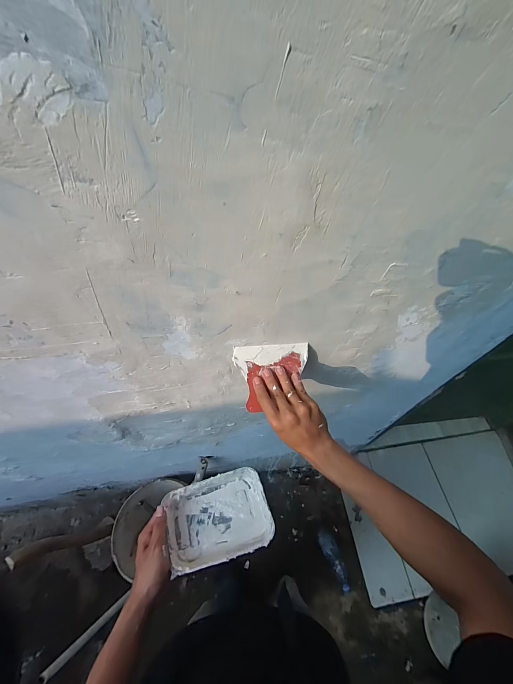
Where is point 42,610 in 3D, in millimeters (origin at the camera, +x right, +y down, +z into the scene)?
(-888, 1115, 1212)

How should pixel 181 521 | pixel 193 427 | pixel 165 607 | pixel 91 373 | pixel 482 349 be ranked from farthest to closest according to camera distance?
1. pixel 165 607
2. pixel 193 427
3. pixel 482 349
4. pixel 181 521
5. pixel 91 373

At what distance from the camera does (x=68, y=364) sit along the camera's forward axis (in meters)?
0.431

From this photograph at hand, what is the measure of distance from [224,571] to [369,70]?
160.2cm

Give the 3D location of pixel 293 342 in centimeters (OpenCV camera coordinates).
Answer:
(6.1, 0.0, 47.1)

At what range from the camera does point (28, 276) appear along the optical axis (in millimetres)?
295

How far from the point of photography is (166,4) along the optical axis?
158 mm

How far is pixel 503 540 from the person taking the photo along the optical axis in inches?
58.09

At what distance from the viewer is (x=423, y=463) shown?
1.637m

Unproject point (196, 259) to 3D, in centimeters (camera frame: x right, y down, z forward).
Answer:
(-6.4, -8.8, 30.5)

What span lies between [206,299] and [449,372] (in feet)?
2.249

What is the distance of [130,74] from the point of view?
180 mm

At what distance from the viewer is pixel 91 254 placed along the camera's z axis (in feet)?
0.926

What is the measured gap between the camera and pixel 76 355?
0.415 metres

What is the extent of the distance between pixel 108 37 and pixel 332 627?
70.69 inches

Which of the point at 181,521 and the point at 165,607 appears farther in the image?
the point at 165,607

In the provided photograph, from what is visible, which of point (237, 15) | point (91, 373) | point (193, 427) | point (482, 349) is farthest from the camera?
point (193, 427)

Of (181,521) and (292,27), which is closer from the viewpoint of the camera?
(292,27)

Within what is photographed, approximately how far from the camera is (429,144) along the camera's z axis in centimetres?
24.2

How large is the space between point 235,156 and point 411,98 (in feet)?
0.458

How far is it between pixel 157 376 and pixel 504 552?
202.1 centimetres

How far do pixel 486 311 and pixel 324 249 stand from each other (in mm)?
380

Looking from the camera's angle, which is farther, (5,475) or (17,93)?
(5,475)
